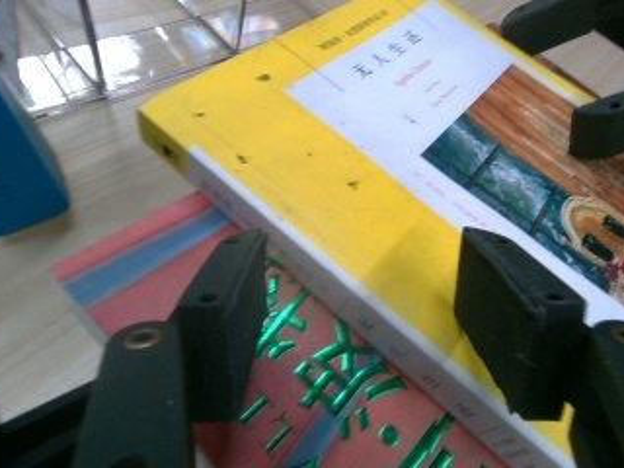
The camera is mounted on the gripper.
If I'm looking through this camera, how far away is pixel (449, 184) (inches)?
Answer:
4.8 in.
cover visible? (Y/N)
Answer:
Y
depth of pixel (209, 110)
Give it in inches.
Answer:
4.4 in or so.
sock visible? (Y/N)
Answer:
N
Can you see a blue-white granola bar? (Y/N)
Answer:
N
